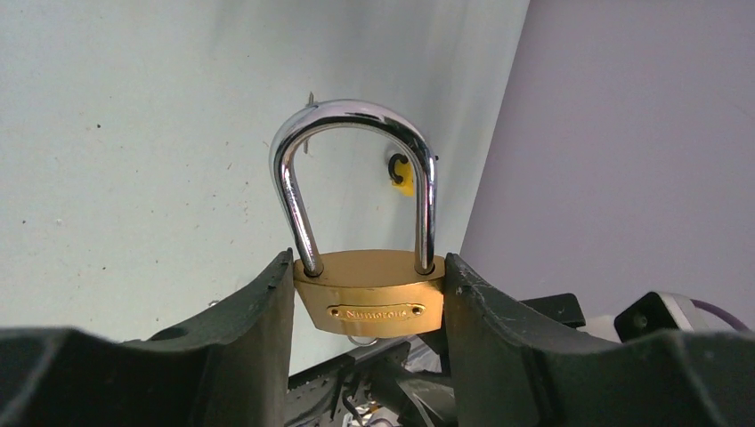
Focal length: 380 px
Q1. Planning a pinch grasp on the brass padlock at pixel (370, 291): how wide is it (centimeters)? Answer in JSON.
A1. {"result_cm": 4.6}

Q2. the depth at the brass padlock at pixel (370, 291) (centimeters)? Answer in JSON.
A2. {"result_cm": 13.2}

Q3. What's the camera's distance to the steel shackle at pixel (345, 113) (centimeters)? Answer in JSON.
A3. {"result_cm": 9.3}

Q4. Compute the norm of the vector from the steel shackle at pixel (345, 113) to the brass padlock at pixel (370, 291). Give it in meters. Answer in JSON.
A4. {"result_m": 0.064}

